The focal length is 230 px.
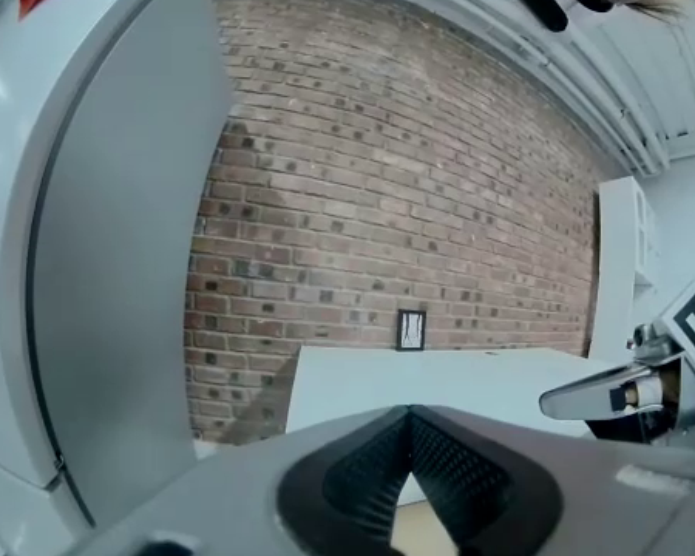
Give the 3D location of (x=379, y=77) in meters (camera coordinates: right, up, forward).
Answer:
(0.086, 0.837, 0.810)

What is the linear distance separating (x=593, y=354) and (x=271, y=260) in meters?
1.916

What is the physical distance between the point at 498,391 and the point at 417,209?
2.226ft

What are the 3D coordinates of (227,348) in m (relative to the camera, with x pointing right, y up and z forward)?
(-0.396, -0.220, 0.733)

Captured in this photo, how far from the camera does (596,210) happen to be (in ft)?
3.543

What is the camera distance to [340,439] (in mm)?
71

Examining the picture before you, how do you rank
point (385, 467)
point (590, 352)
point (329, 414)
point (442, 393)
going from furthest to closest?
point (590, 352) → point (442, 393) → point (329, 414) → point (385, 467)

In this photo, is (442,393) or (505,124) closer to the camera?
(442,393)

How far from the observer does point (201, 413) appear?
710 mm

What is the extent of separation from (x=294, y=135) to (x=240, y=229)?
1.210 feet

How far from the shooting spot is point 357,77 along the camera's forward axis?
79.6cm

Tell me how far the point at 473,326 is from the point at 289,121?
1077 millimetres

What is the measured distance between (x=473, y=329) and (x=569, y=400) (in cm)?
83.7

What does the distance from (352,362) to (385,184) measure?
620 millimetres

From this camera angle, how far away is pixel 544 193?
96.4 centimetres

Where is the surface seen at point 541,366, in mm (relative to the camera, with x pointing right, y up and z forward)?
(715, -339, 642)

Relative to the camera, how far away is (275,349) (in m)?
0.756

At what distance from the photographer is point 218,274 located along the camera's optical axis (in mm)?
730

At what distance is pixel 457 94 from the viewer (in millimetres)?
871

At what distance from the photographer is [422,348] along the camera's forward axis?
0.812m

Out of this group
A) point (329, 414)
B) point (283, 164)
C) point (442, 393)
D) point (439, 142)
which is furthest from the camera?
point (439, 142)

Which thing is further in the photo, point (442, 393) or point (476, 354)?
point (476, 354)

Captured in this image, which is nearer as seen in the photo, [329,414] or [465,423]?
[465,423]
